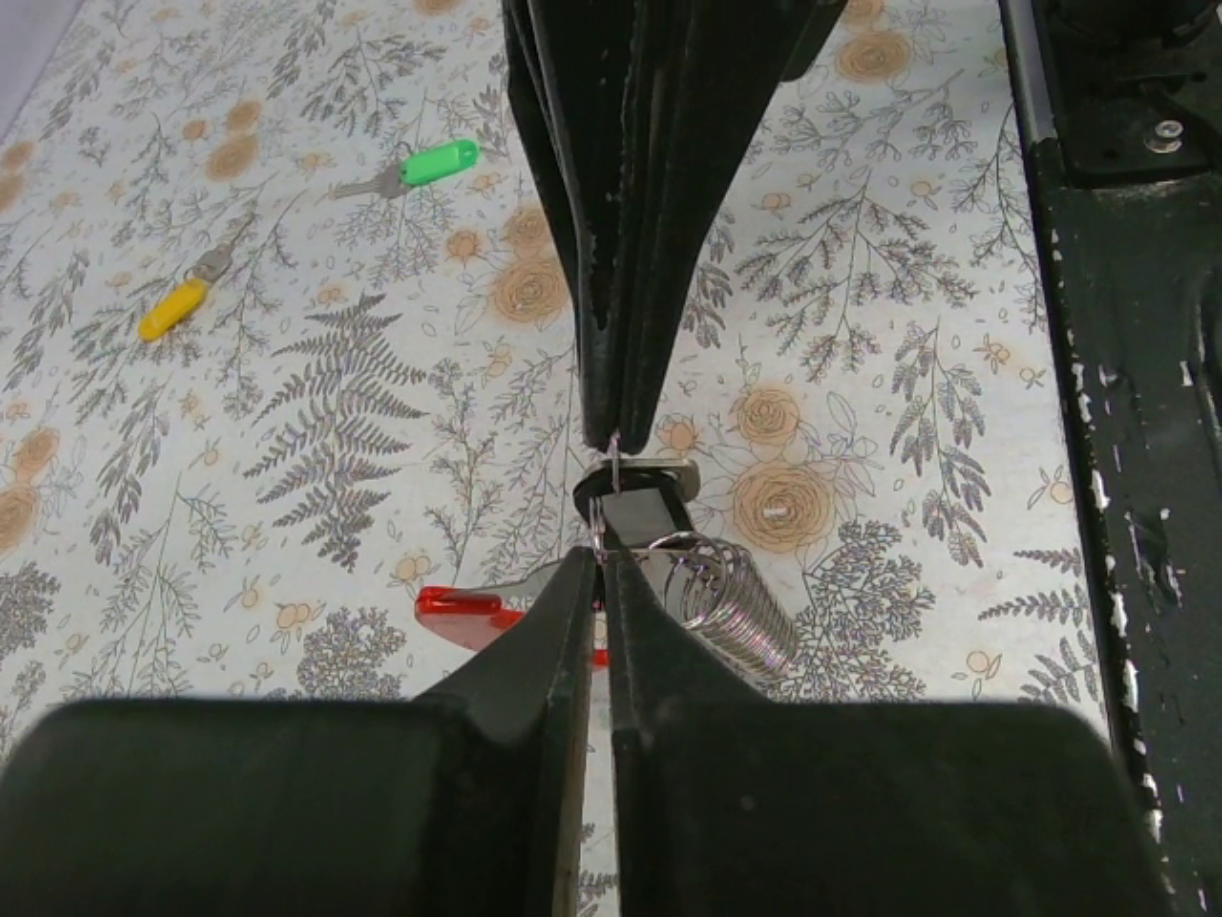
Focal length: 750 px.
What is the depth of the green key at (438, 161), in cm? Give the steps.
Actual span: about 4.8 cm
Opposite edges: (399, 175), (477, 149)
Apparent span = sqrt((477 - 399)^2 + (175 - 149)^2) = 82 px
Depth = focal length * actual span / apparent span = 750 * 4.8 / 82 = 43.9 cm
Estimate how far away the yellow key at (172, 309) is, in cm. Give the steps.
Actual span: about 4.8 cm
Opposite edges: (142, 337), (204, 281)
Apparent span = sqrt((204 - 142)^2 + (337 - 281)^2) = 84 px
Depth = focal length * actual span / apparent span = 750 * 4.8 / 84 = 42.9 cm
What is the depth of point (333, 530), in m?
0.34
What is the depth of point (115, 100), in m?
0.55
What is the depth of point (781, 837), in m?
0.03
